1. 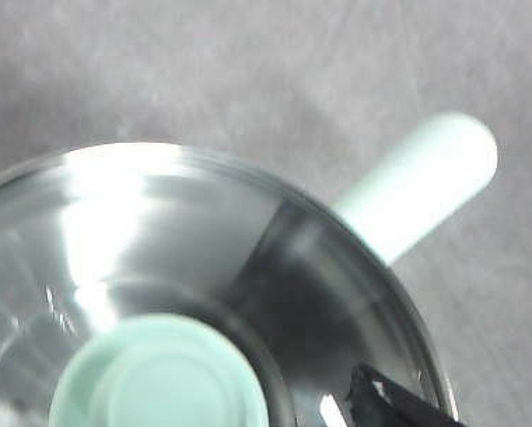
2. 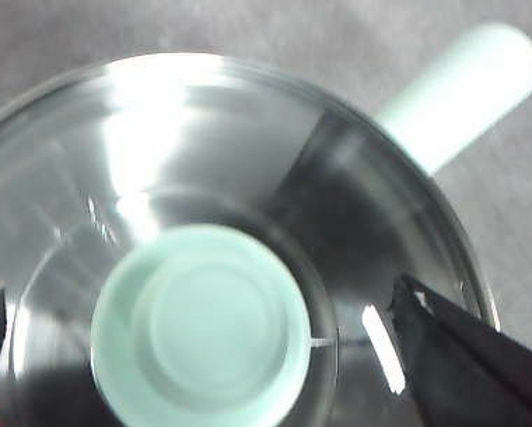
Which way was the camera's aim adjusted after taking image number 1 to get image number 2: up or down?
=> Down
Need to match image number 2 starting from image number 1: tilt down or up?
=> Down
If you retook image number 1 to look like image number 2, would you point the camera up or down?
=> Down
